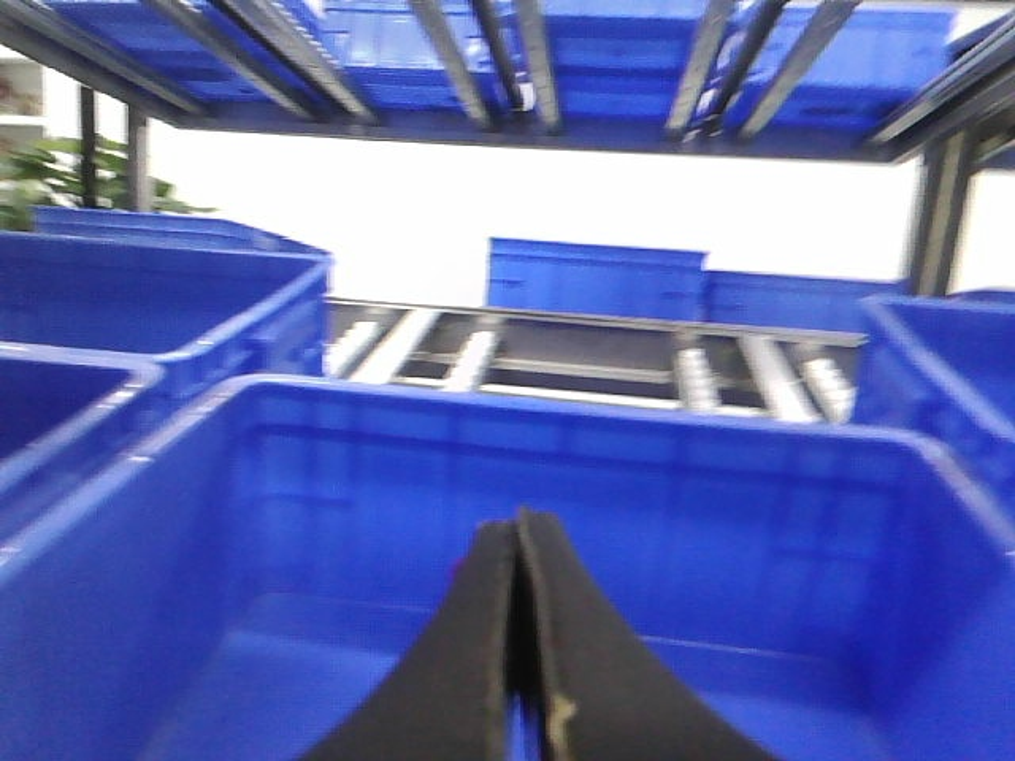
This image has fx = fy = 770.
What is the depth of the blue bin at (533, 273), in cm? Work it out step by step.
Real size ≈ 32.4 cm
Edges: (490, 272), (704, 286)
Size in the image = √((704 - 490)² + (286 - 272)²) = 214 px
Distance = focal length · real size / size in the image = 770 · 32.4 / 214 = 116.6 cm
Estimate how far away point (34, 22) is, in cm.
110.5
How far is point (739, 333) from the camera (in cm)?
96.5
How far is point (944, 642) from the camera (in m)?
0.392
